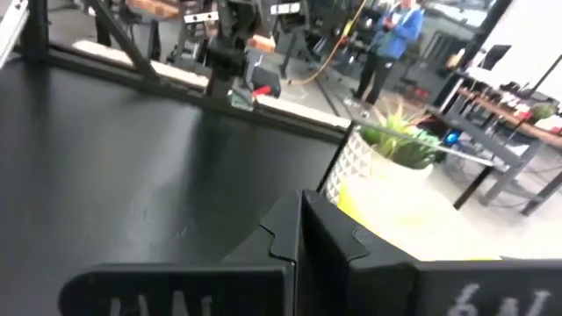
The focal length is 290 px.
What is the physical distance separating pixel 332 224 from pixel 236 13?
15.11 inches

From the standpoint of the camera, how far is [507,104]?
2890 mm

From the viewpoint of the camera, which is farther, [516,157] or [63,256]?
[516,157]

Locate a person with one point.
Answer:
(399, 35)

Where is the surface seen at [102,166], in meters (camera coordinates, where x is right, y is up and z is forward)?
(-0.234, -0.011, 0.376)

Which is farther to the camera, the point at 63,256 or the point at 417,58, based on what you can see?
the point at 417,58

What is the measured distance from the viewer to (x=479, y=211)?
255.9cm

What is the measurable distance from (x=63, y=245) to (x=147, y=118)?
0.28 m

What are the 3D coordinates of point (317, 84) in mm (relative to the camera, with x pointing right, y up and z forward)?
(509, 1003, 3941)

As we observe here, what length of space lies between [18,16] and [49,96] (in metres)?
0.16

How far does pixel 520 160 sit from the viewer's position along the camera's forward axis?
2639 millimetres

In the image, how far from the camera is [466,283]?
3.6cm

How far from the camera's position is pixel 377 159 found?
398mm

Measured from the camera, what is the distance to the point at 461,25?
404.0cm

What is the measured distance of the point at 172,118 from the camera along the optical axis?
544 mm

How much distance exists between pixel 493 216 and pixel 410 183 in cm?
283.3

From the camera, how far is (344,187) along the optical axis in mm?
329

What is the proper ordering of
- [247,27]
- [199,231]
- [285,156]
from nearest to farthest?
[199,231], [247,27], [285,156]
